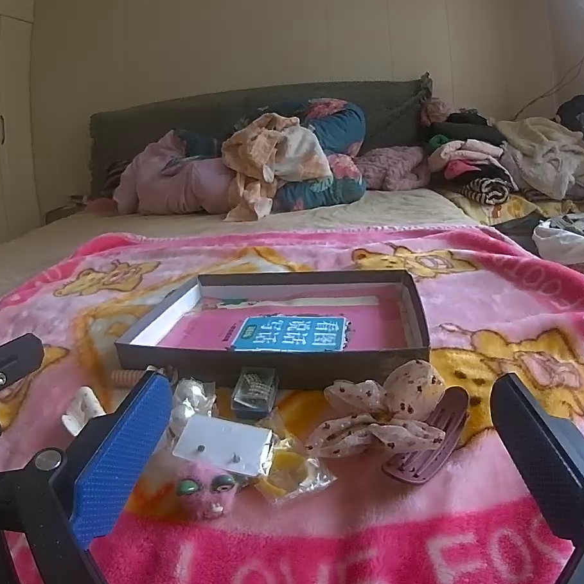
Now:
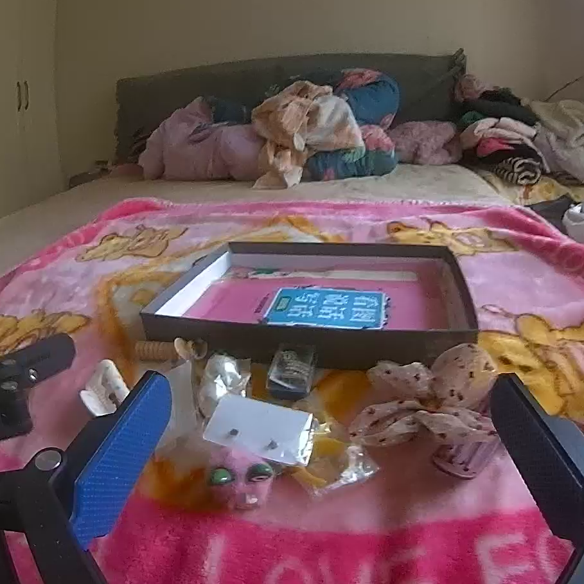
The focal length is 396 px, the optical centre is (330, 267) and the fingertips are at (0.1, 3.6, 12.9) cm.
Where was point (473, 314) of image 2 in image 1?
[426, 333]
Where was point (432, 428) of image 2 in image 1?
[382, 439]
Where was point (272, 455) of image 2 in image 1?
[234, 468]
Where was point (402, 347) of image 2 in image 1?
[357, 366]
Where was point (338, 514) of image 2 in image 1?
[297, 520]
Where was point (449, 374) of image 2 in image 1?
[399, 389]
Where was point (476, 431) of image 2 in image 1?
[423, 440]
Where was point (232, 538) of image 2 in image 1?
[201, 543]
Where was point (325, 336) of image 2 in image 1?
[286, 359]
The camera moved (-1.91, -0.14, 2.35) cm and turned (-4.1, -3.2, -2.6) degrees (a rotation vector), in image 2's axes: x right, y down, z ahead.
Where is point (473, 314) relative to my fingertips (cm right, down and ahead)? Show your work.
Same point in image 1: (426, 333)
Lens distortion: too large to triangulate
Depth by eye ~ 32.3 cm
Right of the camera ~ 12.3 cm
Down from the camera ~ 4.1 cm
From the fingertips = (right, down, depth) - fingertips = (12.3, 4.1, 32.3) - (0.1, 3.6, 12.9) = (12.2, 0.5, 19.4) cm
Between the fingers? no
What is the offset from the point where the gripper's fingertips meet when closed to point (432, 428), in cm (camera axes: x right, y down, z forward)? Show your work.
Same point in image 1: (382, 439)
Lens distortion: too large to triangulate
Depth by eye ~ 22.0 cm
Right of the camera ~ 6.1 cm
Down from the camera ~ 9.8 cm
From the fingertips = (right, down, depth) - fingertips = (6.1, 9.8, 22.0) - (0.1, 3.6, 12.9) = (6.0, 6.2, 9.1) cm
Between the fingers? no
